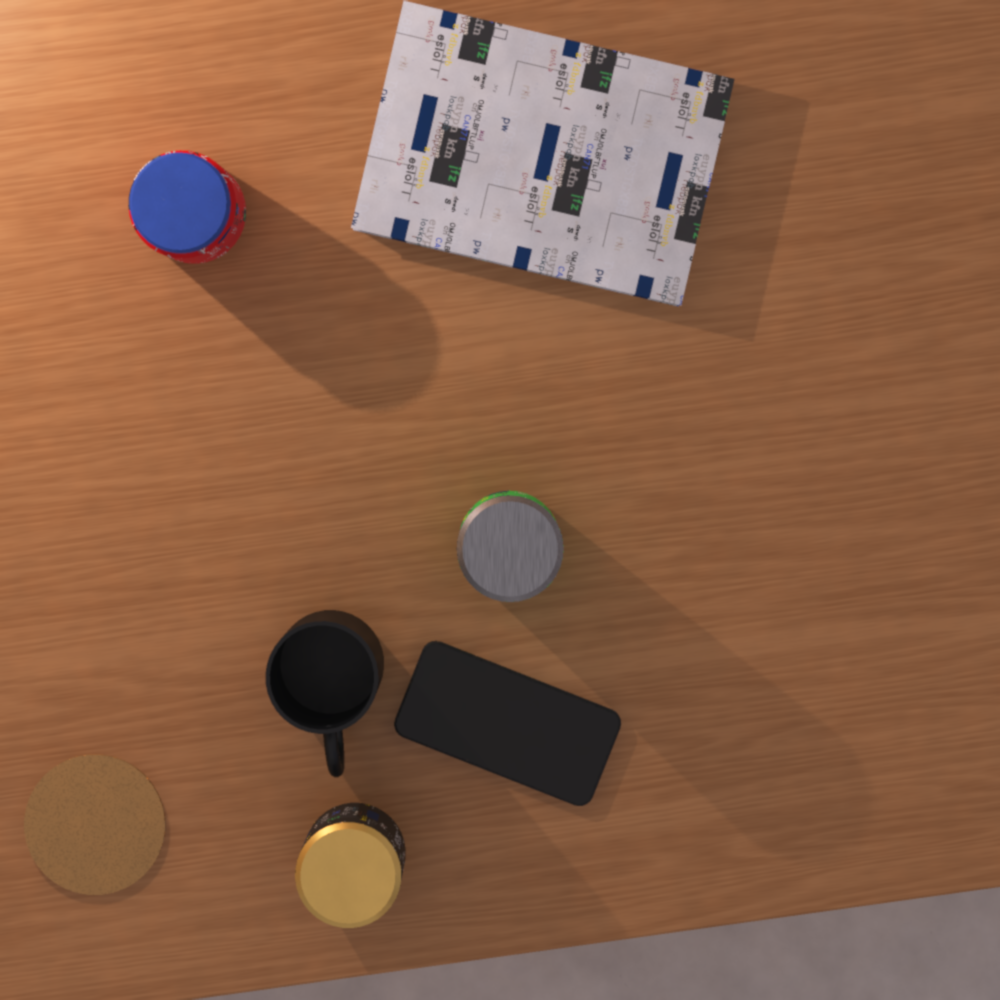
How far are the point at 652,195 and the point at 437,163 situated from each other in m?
0.156

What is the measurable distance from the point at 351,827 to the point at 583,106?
1.765 feet

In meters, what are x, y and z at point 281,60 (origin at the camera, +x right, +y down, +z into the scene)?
(-0.158, -0.318, 2.175)

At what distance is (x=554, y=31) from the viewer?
217.4 cm

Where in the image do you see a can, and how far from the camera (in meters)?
(509, 546), 2.077 meters

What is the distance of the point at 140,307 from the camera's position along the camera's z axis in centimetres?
218.1

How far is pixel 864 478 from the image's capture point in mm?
2186

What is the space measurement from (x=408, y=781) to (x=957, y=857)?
15.96 inches

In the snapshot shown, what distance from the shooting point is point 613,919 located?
7.208ft

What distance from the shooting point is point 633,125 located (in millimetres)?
2148

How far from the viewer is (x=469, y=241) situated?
7.056ft

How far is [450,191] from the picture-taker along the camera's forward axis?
7.052 ft

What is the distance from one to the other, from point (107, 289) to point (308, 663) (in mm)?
309

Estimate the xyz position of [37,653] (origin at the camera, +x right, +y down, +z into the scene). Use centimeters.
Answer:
(-33.7, 11.2, 219.0)

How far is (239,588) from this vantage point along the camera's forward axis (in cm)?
218.8
